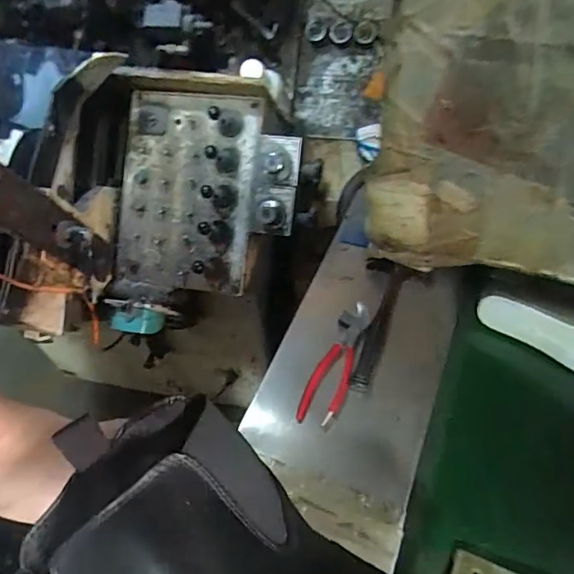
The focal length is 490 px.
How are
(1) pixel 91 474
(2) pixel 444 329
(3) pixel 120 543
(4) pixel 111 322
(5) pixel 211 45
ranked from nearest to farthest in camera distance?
(3) pixel 120 543 → (1) pixel 91 474 → (2) pixel 444 329 → (4) pixel 111 322 → (5) pixel 211 45

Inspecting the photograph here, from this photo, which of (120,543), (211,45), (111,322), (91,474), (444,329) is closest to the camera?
(120,543)

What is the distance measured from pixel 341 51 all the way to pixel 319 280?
0.565 meters

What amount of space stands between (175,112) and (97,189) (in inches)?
7.62

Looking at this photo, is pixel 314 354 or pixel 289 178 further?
pixel 289 178

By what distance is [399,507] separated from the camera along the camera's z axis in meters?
0.562

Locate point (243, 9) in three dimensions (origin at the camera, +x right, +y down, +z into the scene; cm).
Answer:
(-8.3, -52.2, 92.3)

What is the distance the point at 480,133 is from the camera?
247mm

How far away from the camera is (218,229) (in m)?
0.844

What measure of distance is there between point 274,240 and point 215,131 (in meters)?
0.346

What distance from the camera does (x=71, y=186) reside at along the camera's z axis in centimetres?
82.6

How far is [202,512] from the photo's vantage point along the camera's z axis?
0.772 ft

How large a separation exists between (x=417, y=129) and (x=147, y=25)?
2.432 ft

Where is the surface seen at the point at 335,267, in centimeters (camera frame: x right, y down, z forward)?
(8.0, -3.2, 80.4)

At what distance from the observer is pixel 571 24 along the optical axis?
197 millimetres

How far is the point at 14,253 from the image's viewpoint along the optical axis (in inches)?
28.01

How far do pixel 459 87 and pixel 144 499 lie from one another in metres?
0.243

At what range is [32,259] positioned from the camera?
0.704 m

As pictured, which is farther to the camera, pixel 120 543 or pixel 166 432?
pixel 166 432

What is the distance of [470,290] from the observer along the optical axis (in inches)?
29.73

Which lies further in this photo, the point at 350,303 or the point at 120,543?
the point at 350,303

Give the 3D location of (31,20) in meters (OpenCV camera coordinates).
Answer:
(-0.467, -0.486, 0.896)

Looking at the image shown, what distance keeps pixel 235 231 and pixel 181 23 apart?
1.154 ft
